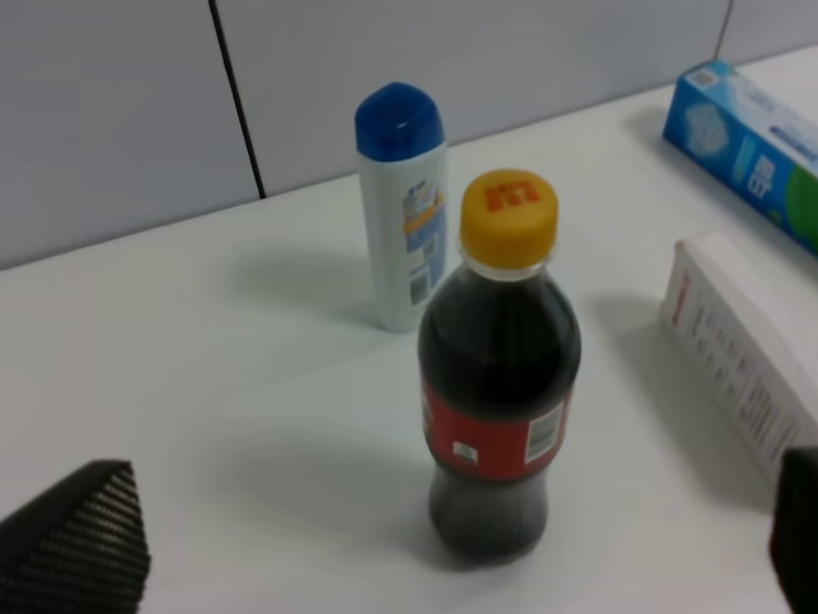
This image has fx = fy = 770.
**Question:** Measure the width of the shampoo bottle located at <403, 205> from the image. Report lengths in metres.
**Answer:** around 0.044 m

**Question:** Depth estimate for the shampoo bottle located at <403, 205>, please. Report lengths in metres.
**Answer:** around 0.393 m

